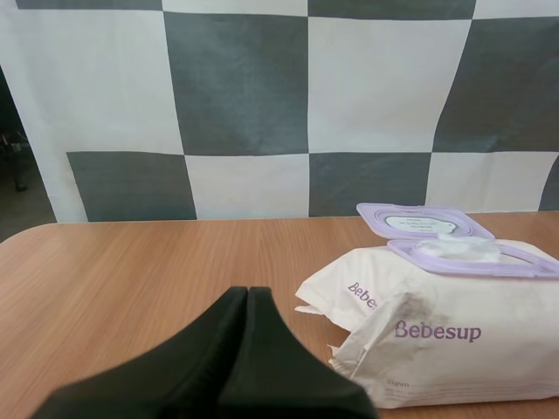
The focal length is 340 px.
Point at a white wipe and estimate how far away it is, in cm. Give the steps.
Pixel: (467, 249)
Opposite edges: (418, 245), (500, 251)
Span in the image = sqrt((500 - 418)^2 + (251 - 245)^2) = 82 px
Real span ≈ 6.0 cm
Distance from the camera = focal length * real span / span in the image = 340 * 6.0 / 82 = 24.9 cm
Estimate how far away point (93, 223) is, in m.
0.464
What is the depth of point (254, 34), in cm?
35.6
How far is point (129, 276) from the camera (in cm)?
36.4
